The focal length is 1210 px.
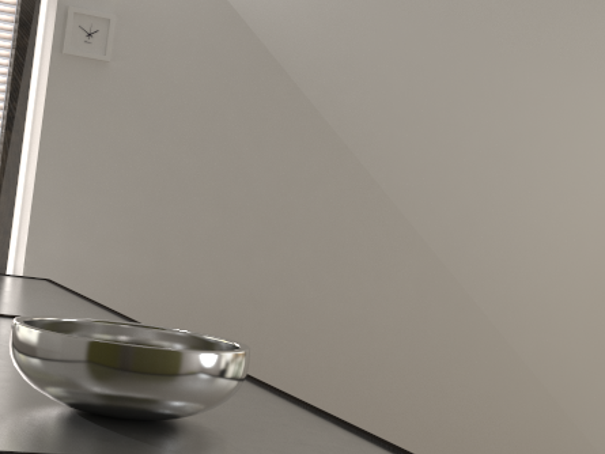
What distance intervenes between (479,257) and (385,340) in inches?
22.5

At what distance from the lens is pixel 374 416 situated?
517cm

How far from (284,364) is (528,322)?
1.18 m

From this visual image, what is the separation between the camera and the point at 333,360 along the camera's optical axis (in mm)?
5092

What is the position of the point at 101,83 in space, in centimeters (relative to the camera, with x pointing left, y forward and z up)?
(78, 469, 55)

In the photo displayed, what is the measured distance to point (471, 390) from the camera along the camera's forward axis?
534 centimetres

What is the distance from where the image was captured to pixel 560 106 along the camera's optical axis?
545cm

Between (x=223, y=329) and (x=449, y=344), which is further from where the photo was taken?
(x=449, y=344)

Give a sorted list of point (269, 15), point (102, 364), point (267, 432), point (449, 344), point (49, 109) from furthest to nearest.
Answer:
point (449, 344), point (269, 15), point (49, 109), point (267, 432), point (102, 364)

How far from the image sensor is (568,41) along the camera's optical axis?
5446mm

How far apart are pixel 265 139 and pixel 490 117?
1049 millimetres

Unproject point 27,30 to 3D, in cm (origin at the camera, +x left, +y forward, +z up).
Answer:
(110, 484, 78)

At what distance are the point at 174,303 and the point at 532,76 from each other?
1900mm

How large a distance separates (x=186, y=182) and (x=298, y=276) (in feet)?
2.02

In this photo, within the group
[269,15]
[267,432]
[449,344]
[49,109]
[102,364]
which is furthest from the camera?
[449,344]

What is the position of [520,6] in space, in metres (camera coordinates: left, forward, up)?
(-0.96, 5.35, 0.97)

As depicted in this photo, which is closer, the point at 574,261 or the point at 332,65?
the point at 332,65

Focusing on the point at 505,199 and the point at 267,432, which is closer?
the point at 267,432

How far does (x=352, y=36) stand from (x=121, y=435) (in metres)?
3.83

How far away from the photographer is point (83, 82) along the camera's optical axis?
15.3ft

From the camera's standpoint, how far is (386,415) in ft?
17.0

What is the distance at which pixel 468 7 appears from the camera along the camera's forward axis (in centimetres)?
526

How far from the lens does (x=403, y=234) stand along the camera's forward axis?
5189mm
